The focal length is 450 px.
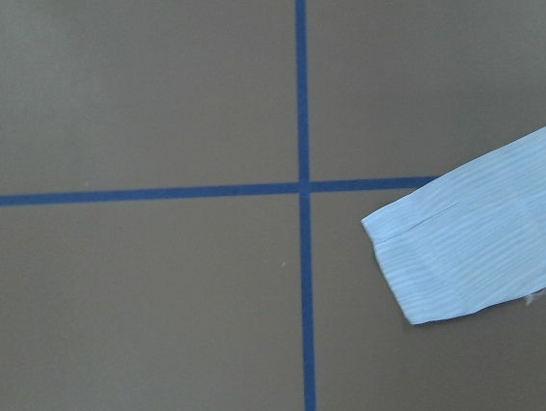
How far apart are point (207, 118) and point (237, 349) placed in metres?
0.209

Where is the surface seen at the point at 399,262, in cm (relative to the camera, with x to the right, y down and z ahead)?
(10.9, 5.0, 38.7)

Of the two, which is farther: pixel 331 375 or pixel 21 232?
pixel 21 232

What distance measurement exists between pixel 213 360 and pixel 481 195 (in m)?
0.273

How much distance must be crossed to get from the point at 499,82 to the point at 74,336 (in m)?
0.440

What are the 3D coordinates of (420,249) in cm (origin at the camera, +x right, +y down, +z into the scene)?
(12.7, 3.8, 38.7)

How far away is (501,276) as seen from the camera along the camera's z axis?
379 mm

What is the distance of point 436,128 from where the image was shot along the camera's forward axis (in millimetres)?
398

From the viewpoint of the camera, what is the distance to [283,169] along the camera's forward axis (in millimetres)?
403

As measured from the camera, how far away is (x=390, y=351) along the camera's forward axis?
1.248 feet

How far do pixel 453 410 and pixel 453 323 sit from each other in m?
0.071

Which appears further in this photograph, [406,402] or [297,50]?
[297,50]

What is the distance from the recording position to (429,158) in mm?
396

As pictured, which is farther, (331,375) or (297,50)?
(297,50)

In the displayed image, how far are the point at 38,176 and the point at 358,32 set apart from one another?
325 mm

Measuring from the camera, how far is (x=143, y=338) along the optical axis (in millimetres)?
394

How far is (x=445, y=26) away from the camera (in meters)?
0.407

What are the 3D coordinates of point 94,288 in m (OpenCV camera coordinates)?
(-0.161, 0.075, 0.402)

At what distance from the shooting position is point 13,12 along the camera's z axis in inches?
17.17

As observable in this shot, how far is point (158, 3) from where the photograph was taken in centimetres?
42.7

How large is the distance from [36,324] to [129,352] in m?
0.091
